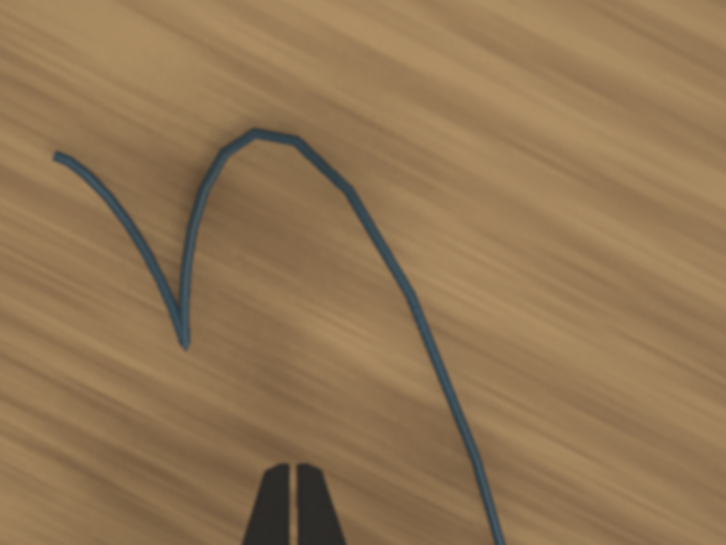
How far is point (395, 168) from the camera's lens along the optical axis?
209mm

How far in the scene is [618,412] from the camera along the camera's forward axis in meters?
0.230

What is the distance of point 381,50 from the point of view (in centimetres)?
19.9

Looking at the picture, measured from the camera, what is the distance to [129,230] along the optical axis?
8.45 inches

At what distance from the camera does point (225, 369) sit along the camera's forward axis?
231 mm

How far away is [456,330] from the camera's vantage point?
224 mm

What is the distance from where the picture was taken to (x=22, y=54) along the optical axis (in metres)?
0.202

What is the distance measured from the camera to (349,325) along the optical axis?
225 millimetres

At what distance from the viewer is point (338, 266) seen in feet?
0.718
